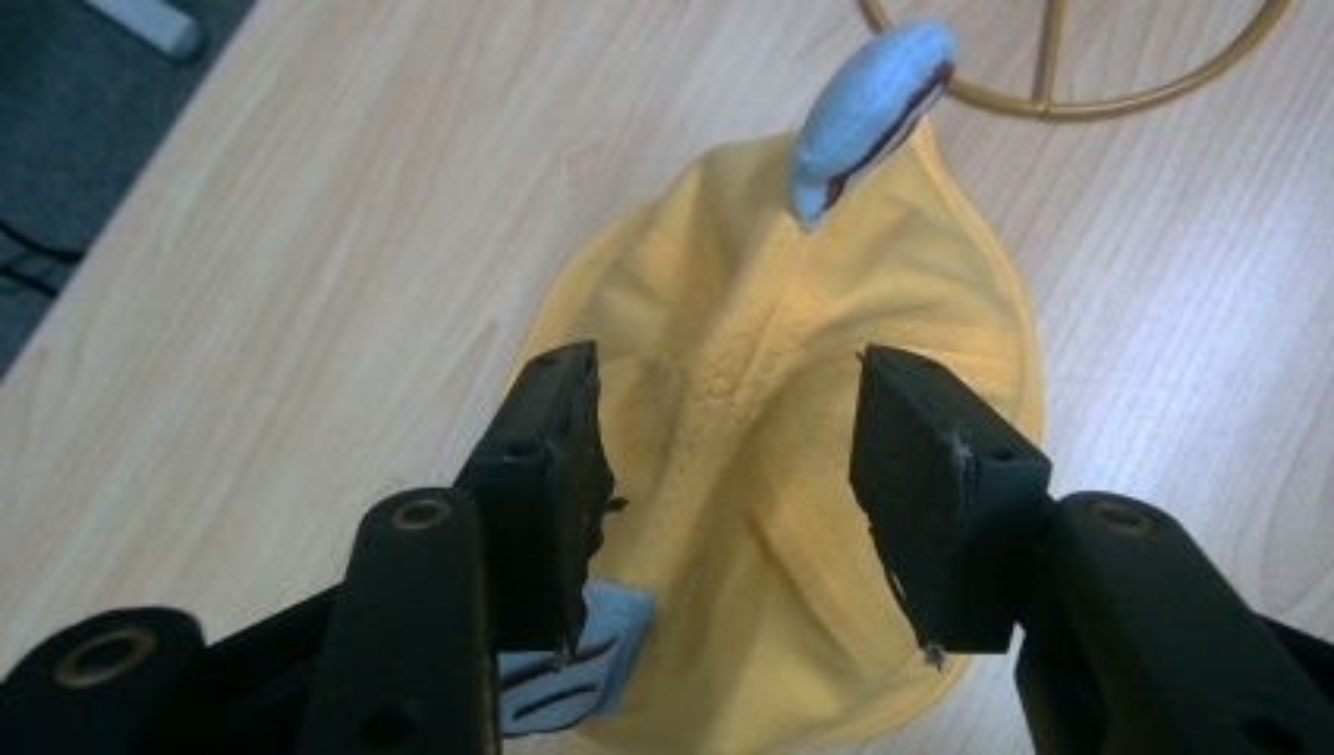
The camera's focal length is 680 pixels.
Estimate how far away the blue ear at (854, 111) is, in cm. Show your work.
True size ≈ 1.6 cm
Opposite edges: (825, 88), (899, 147)
Size in pixels = √((899 − 825)² + (147 − 88)²) = 95 px
Depth = focal length × true size / size in pixels = 680 × 1.6 / 95 = 11.5 cm
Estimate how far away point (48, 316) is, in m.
0.314
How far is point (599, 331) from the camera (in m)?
0.185
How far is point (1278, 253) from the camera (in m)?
0.227
